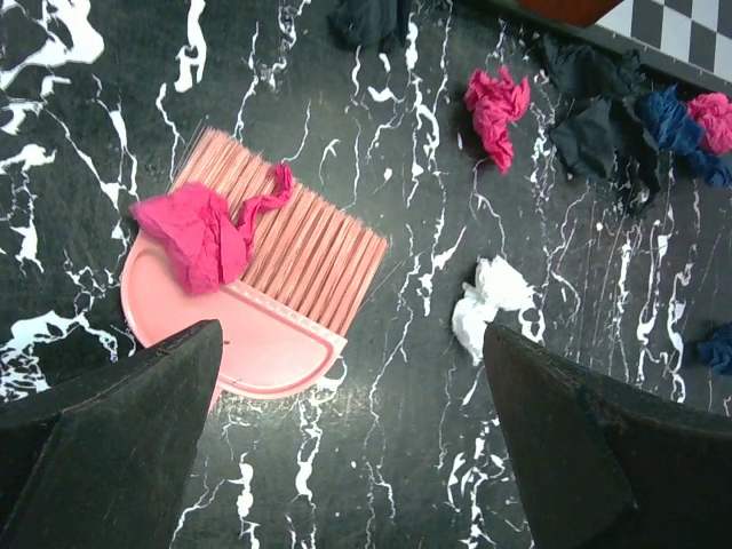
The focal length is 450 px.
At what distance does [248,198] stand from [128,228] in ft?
0.197

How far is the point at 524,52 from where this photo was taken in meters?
0.316

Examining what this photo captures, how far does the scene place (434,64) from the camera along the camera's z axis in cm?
28.6

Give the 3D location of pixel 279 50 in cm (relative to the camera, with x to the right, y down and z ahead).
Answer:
(-4.3, -12.5, 24.6)

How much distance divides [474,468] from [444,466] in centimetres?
2.5

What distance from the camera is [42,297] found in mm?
203

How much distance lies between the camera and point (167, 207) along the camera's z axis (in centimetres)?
19.6

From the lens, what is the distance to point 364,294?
0.258 meters

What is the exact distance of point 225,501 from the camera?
0.238m

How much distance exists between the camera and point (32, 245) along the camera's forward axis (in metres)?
0.201

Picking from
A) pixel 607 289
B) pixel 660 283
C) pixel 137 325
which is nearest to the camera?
pixel 137 325

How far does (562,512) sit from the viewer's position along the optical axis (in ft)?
0.311

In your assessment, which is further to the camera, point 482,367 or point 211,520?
point 482,367

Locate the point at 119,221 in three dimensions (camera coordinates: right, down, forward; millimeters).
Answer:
(-115, -27, 215)

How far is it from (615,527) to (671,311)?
0.390 meters

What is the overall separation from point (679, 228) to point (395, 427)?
317 millimetres

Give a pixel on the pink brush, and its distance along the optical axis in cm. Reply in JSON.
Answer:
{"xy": [303, 270], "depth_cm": 24.7}

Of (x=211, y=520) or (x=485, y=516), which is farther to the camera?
(x=485, y=516)
